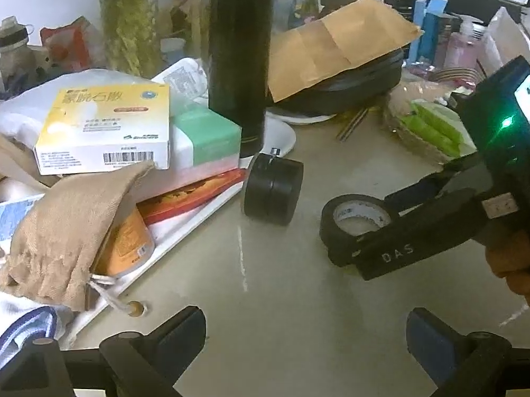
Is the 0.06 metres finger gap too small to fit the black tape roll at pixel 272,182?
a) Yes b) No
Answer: b
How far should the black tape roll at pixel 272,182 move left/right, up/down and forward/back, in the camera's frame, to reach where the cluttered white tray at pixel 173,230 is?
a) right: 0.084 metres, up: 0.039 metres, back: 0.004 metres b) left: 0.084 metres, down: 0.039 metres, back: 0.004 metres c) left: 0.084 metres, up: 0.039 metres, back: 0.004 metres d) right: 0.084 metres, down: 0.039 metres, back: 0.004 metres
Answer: b
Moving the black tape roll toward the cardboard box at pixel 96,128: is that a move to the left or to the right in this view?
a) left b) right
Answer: a
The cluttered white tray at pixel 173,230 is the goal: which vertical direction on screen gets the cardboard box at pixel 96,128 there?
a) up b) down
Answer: b
